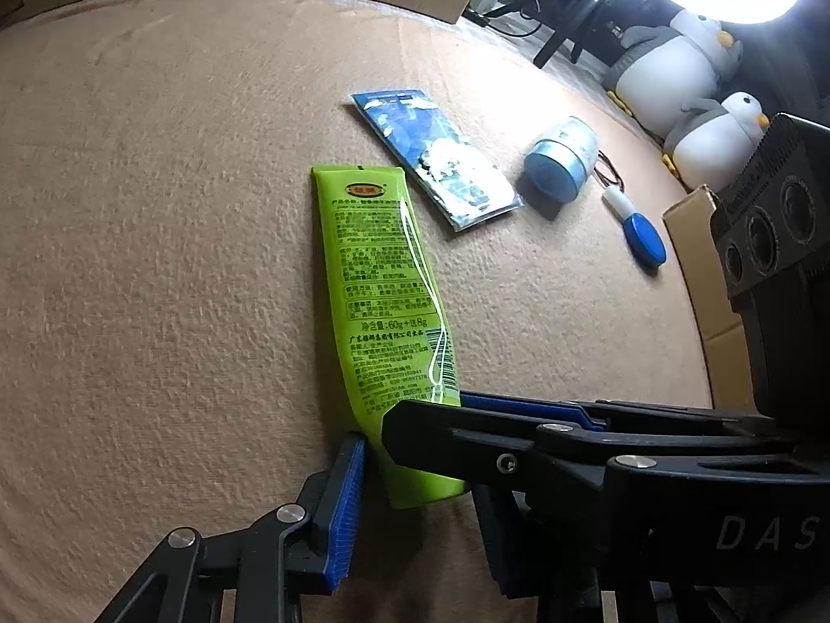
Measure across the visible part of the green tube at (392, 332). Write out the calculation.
True size ≈ 4.2 cm
Edge pixels: (335, 341), (449, 324)
Size in the image = √((449 - 335)² + (341 - 324)²) = 115 px
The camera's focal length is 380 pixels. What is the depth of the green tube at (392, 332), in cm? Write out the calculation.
Distance from the camera = focal length × true size / size in the image = 380 × 4.2 / 115 = 13.9 cm
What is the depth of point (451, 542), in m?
0.138
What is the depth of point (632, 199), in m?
0.307
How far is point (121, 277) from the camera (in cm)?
11.5
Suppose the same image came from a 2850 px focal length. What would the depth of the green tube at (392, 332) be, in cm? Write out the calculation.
Distance from the camera = focal length × true size / size in the image = 2850 × 4.2 / 115 = 104.1 cm
